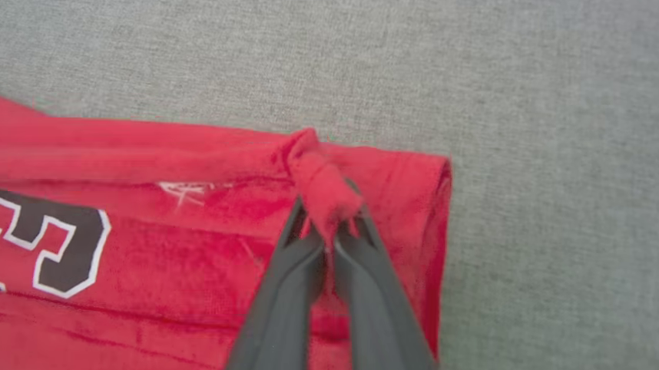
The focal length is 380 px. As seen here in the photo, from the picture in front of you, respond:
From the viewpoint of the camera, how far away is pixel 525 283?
0.455ft

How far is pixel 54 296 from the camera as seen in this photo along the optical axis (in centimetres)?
15.9

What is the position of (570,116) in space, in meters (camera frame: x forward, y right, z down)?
(0.152, 0.099, -0.028)

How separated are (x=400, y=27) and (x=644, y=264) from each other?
13.6cm

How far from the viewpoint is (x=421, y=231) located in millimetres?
138

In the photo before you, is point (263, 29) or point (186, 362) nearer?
point (186, 362)

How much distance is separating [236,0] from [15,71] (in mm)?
125

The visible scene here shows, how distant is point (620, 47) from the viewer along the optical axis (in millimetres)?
159

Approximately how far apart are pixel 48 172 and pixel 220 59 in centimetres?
9.2

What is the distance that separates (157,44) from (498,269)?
0.613ft

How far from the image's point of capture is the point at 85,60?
0.614 ft

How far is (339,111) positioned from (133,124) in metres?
0.094

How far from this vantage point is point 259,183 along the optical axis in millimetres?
150

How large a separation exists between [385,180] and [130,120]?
119 millimetres

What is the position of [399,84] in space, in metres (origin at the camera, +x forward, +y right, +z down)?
(0.164, 0.031, -0.044)

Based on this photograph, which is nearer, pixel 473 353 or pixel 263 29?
pixel 473 353

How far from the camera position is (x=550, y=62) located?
160mm

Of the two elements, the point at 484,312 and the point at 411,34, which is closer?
the point at 484,312

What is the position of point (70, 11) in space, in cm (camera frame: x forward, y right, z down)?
(19.9, -14.5, -9.7)

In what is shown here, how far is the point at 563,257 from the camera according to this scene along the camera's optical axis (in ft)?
0.457

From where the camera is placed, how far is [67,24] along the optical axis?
19.7cm
